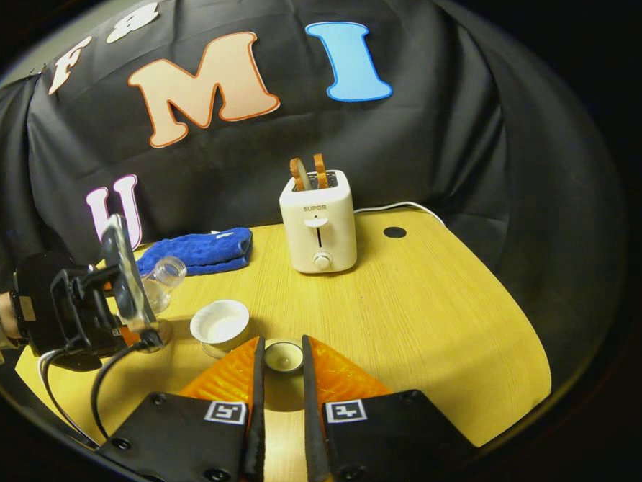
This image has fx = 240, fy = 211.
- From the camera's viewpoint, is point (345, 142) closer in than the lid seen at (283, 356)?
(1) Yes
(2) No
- (2) No
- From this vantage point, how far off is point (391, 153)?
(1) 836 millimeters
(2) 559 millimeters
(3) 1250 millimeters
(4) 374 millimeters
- (2) 559 millimeters
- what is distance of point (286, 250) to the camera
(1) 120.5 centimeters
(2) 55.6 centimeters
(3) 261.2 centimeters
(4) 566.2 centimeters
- (2) 55.6 centimeters
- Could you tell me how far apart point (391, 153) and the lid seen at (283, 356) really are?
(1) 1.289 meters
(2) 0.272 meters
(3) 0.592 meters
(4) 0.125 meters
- (3) 0.592 meters
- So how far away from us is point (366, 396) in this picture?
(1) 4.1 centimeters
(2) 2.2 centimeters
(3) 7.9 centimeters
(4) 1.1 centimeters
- (3) 7.9 centimeters
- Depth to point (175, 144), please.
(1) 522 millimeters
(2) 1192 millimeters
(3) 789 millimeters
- (1) 522 millimeters
